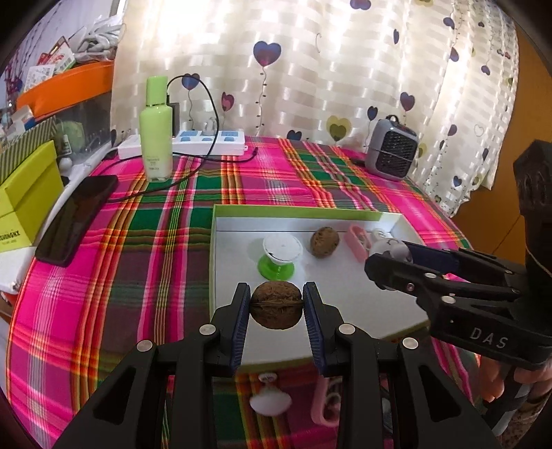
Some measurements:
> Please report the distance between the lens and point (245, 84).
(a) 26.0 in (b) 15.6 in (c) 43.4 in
b
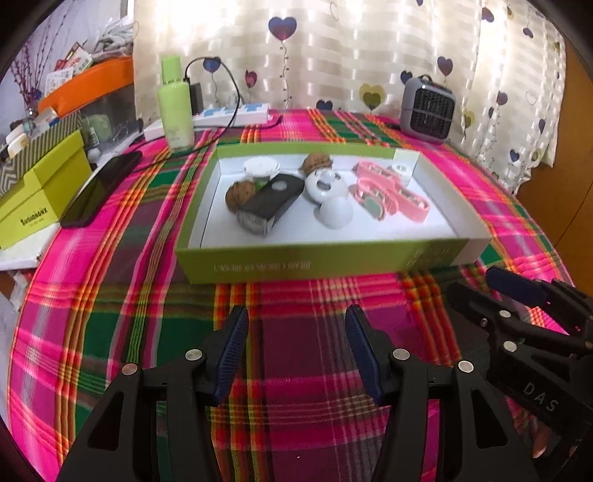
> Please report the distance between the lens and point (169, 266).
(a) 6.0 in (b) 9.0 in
a
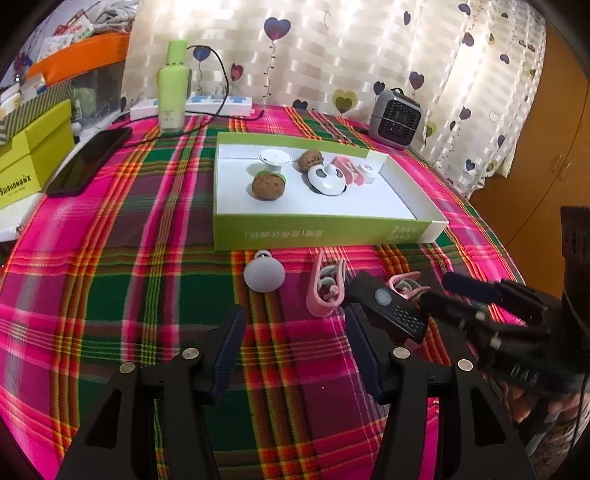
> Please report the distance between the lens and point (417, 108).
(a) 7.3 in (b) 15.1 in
b
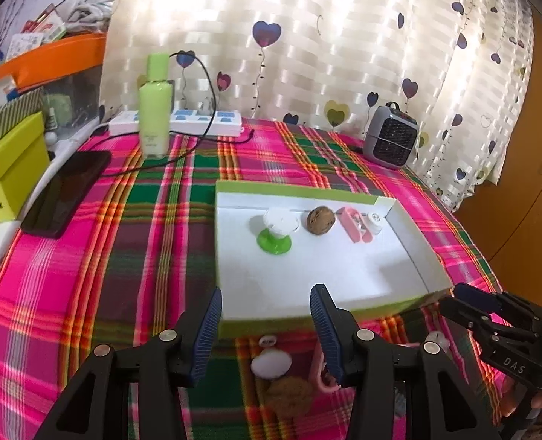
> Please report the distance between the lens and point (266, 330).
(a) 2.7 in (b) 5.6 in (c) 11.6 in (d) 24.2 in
b
